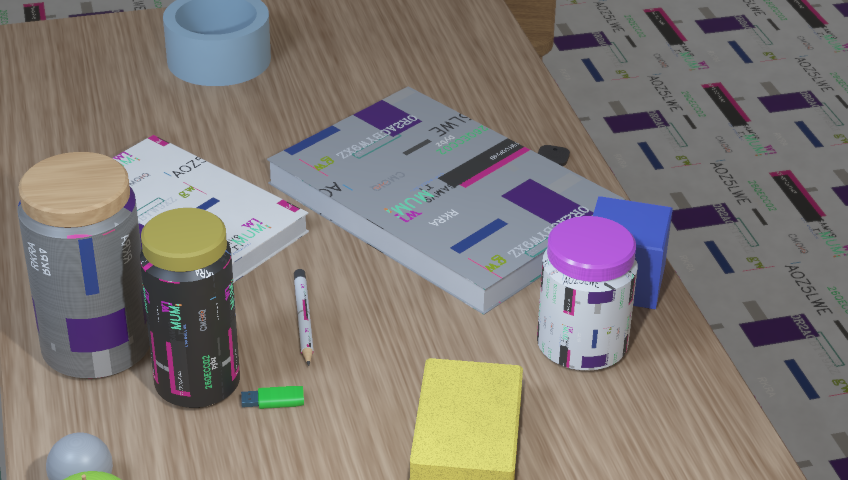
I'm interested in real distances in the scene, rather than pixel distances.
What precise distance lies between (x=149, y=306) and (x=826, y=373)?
1.62m

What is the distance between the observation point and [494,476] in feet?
3.39

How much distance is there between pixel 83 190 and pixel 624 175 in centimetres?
192.6

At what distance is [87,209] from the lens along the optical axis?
3.454 ft

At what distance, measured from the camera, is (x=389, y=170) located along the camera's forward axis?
4.319 ft

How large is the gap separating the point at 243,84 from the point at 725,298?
1341 mm

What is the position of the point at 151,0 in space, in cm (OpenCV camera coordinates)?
(-58.6, -51.5, 341.1)

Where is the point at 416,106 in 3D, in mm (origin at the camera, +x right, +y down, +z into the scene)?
(-7, -118, 1398)

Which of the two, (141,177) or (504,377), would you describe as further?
(141,177)

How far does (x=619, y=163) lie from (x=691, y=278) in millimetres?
355

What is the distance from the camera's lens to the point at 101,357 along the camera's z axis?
112.2cm

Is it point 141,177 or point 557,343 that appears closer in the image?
point 557,343

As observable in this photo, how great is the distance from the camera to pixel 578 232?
3.694 ft

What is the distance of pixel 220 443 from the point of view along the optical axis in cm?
108.9

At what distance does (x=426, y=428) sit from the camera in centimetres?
105.7

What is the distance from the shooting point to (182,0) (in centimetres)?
150.1
